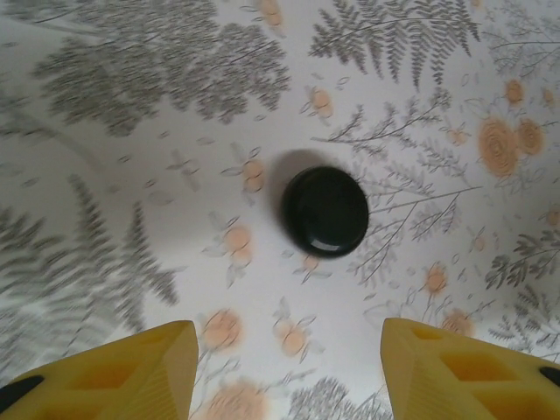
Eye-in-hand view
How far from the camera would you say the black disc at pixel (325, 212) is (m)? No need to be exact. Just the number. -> 0.17
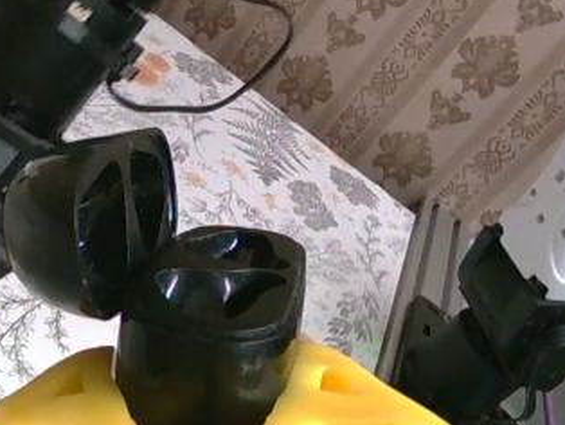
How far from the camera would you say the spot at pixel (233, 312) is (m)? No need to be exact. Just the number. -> 0.09
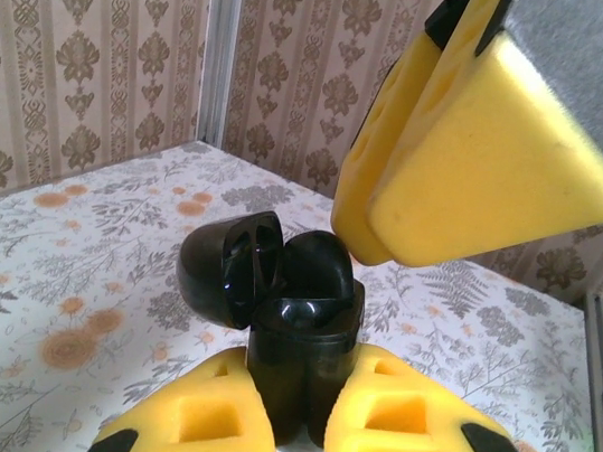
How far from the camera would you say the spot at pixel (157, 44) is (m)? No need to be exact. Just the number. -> 0.71
